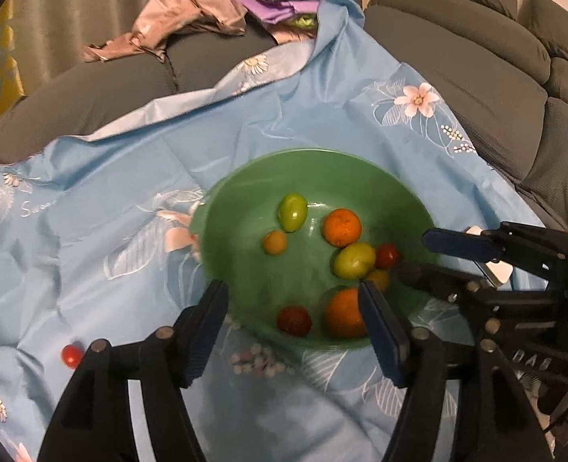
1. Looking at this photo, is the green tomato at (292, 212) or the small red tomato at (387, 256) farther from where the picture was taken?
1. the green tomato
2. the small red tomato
1
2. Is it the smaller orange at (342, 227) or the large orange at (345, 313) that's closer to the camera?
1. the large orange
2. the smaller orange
1
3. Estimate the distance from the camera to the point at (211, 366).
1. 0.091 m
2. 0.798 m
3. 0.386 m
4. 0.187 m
4
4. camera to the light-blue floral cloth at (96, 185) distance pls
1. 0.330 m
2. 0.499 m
1
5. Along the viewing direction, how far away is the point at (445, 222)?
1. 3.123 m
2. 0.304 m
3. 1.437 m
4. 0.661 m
2
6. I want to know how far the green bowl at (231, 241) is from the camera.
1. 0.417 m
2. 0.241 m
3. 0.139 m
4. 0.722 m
2
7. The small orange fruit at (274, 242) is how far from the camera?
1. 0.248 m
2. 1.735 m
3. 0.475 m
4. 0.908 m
1
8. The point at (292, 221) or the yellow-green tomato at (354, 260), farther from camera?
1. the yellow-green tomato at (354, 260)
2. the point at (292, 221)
2
